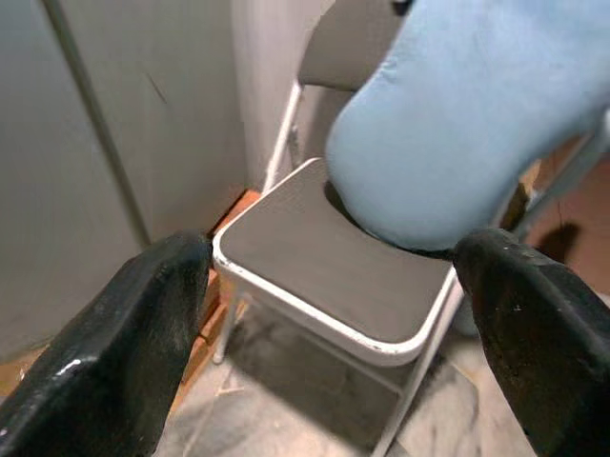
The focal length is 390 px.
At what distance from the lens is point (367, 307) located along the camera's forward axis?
0.59 meters

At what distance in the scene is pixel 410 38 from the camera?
591 millimetres

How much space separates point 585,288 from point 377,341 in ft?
1.67

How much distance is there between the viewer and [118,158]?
0.62 metres

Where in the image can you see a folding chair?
(323, 266)

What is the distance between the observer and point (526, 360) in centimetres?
7.4

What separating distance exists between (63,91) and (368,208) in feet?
1.58

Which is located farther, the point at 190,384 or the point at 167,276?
the point at 190,384

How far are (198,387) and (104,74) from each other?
69.3 centimetres

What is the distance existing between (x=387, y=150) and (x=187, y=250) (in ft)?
1.90

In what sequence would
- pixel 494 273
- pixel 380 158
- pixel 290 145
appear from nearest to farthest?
pixel 494 273 → pixel 380 158 → pixel 290 145

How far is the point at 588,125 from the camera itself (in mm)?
493

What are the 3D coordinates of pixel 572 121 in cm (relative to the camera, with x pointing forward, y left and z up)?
(49.2, -34.3, 13.0)

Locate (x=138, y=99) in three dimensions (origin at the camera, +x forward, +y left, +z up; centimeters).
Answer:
(62.9, 27.4, 20.2)

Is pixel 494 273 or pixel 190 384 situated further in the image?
pixel 190 384

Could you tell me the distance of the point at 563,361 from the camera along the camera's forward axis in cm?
6.4

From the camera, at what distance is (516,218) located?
0.84 metres

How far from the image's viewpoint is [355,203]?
2.229ft
